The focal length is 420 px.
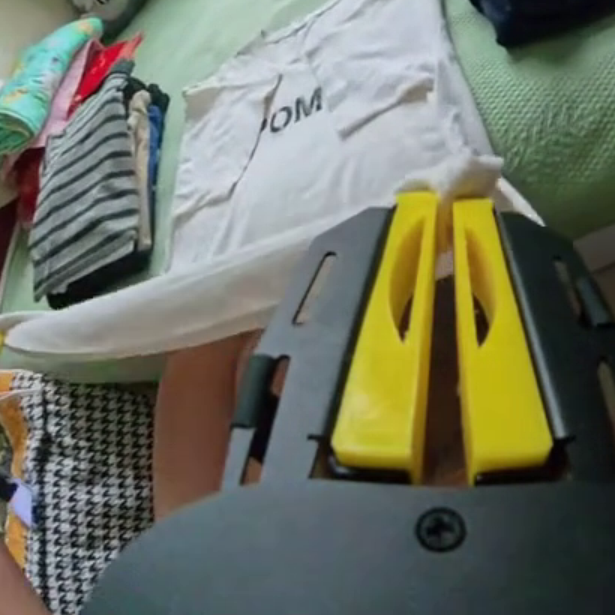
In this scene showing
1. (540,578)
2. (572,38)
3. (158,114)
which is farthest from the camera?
(158,114)

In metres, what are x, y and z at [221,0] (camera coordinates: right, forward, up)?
(-0.289, 0.935, 0.767)

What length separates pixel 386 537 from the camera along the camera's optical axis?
5.2 cm

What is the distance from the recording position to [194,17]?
101.7 cm

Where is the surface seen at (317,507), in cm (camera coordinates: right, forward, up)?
(0.0, 5.8, -2.8)

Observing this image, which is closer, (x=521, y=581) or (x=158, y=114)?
(x=521, y=581)

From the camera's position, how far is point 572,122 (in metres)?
0.298

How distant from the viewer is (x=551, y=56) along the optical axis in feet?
1.021

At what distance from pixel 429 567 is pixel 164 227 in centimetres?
71.3

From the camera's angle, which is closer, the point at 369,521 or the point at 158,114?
the point at 369,521

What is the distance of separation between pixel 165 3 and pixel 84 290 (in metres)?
1.211

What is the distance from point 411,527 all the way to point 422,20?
0.523 meters

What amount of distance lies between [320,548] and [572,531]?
33 millimetres

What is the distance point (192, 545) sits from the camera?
5.8 cm

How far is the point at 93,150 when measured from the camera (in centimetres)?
69.7

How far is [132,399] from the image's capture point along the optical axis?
3.326ft

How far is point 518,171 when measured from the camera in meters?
0.333

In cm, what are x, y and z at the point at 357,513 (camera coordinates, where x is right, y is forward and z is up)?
(0.5, 5.6, -2.8)

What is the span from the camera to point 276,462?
70 millimetres

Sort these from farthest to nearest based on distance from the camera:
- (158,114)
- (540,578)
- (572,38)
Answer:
(158,114) → (572,38) → (540,578)

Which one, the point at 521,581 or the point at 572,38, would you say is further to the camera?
the point at 572,38
